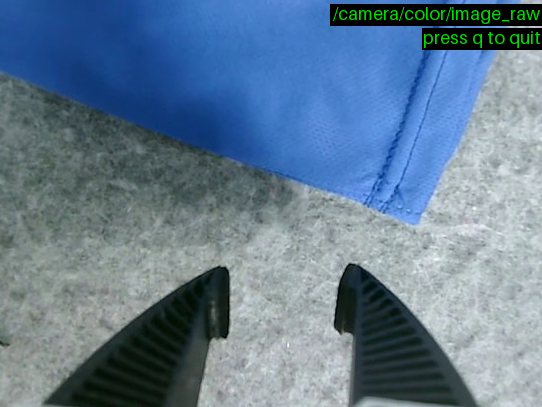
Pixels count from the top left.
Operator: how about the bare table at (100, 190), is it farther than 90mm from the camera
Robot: yes
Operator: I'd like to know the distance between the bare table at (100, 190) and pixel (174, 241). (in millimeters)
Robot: 31
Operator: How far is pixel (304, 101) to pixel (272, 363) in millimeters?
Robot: 92
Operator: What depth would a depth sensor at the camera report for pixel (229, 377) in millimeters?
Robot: 159
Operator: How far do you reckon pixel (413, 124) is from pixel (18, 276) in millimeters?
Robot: 143
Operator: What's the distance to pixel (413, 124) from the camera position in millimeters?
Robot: 145
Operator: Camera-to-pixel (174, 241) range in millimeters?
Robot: 156
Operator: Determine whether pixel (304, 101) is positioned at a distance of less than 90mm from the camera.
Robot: no
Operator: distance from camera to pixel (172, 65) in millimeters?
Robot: 145
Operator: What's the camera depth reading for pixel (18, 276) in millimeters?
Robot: 155
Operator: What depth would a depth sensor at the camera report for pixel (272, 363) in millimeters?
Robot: 159
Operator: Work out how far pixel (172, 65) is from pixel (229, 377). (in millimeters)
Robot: 109
